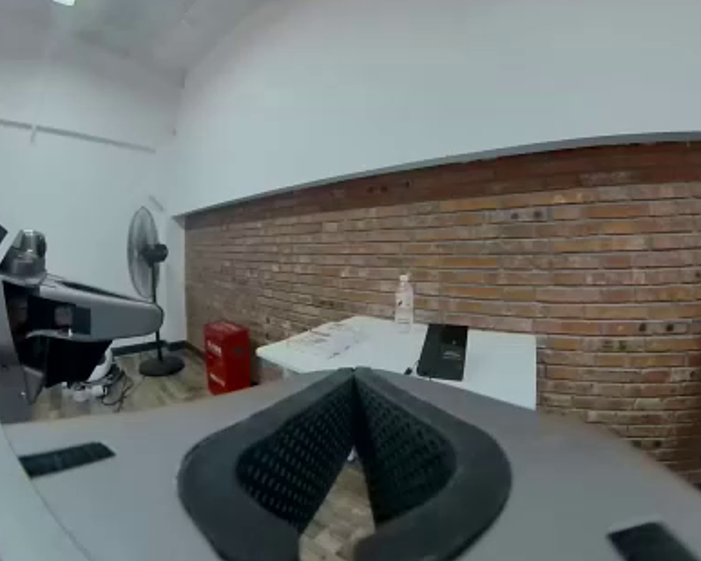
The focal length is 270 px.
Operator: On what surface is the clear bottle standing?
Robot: The clear bottle is standing on a white table.
Operator: Work out how far the spot at <444, 353> is from pixel <439, 40>. I need it in m. Roughly is fine.
Robot: 1.21
Operator: Say how much deeper pixel <171, 53> sits than pixel <489, 218>. I need it in m. Roughly is fine.
Robot: 1.09
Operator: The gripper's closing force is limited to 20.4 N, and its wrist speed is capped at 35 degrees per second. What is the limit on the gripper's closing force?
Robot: The gripper's closing force is limited to 20.4 N.
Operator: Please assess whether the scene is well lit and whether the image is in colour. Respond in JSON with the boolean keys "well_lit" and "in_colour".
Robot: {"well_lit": true, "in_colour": true}
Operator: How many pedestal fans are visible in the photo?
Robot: One pedestal fan is visible in the photo.
Operator: I need to know: is the spot at <444, 353> over 1 m from the camera? True or false?
Robot: false
Operator: What is the depth value of pixel <388, 382>? I need it in m. Roughly is fine.
Robot: 0.10
